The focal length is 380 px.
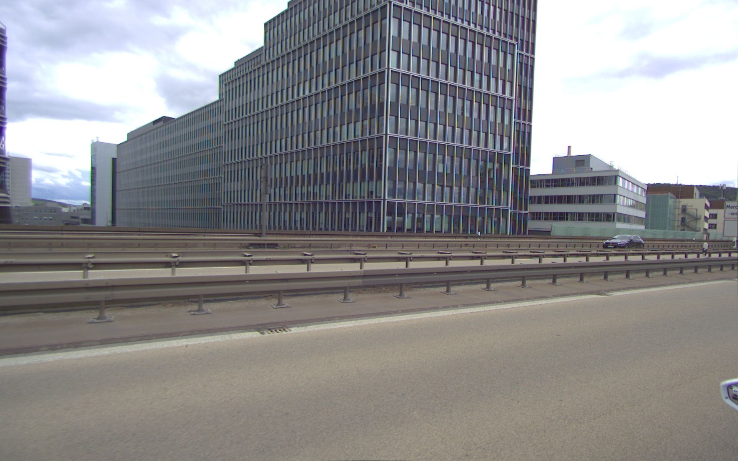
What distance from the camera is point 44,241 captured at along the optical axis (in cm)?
1711

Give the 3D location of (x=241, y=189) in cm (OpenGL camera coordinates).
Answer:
(-2658, 853, -7693)

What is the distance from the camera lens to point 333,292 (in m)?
7.85

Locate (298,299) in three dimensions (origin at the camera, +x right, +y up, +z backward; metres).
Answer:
(-1.42, -1.22, -7.28)

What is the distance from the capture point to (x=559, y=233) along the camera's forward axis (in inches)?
1435

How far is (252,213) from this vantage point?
74.2 m

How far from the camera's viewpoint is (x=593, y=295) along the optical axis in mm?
9185

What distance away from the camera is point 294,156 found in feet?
213

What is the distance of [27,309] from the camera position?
5.61 m

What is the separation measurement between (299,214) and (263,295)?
190ft

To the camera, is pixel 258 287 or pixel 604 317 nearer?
pixel 258 287

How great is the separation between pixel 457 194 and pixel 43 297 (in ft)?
182

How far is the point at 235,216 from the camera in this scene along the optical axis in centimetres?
7944

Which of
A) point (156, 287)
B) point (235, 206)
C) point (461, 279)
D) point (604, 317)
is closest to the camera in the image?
point (156, 287)

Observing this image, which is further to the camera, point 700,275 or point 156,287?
point 700,275

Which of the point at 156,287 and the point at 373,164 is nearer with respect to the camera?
the point at 156,287

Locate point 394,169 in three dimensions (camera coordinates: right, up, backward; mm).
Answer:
(3169, 8360, -51618)

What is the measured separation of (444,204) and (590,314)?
4967cm

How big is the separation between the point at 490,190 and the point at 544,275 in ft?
167

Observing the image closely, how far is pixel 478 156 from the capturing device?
58625 millimetres

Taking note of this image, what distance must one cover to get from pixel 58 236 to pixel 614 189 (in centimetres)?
8958

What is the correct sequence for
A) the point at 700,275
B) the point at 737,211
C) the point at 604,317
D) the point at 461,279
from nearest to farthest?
the point at 604,317 < the point at 461,279 < the point at 700,275 < the point at 737,211

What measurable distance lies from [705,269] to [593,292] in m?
9.89
